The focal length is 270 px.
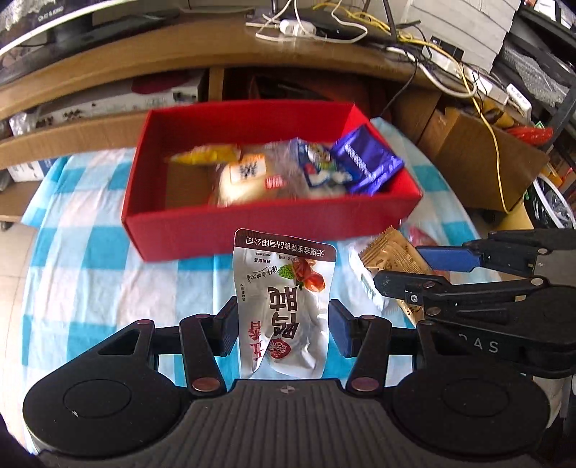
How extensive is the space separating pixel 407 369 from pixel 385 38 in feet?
1.803

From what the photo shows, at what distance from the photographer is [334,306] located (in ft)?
0.436

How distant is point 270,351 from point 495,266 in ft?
0.520

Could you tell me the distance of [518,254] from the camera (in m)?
0.124

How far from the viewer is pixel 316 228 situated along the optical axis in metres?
0.258

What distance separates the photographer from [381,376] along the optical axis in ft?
0.200

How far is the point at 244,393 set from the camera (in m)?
0.055

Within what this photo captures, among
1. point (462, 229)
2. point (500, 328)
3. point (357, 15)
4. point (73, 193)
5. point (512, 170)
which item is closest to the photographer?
point (500, 328)

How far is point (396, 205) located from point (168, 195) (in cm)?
25.2

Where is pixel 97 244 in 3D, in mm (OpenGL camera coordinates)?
(-204, -2, -238)

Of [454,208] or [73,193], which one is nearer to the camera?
[73,193]

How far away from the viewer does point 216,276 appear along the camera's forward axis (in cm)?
24.7

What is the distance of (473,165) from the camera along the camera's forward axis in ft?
1.526

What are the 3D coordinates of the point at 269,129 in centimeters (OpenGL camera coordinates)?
(-2.4, 15.6, -35.0)

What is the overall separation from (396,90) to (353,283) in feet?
1.685

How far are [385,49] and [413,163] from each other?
234 millimetres

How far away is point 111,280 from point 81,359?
19.9 cm

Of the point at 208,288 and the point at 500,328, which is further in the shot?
the point at 208,288

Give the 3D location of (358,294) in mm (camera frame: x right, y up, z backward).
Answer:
(71, -52, -259)

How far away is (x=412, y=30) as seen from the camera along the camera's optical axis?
1.605 ft

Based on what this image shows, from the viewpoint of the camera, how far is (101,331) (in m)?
0.192

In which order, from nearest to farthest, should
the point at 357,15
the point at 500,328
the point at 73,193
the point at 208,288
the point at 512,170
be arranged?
the point at 500,328, the point at 208,288, the point at 73,193, the point at 357,15, the point at 512,170

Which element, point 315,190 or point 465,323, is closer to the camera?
point 465,323
